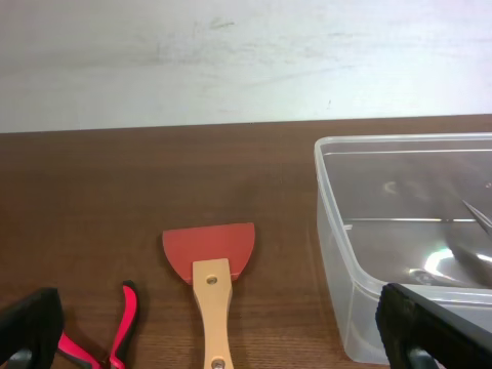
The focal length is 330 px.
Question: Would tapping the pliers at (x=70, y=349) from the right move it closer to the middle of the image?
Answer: no

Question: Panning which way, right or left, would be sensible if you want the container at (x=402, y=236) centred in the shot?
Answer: right

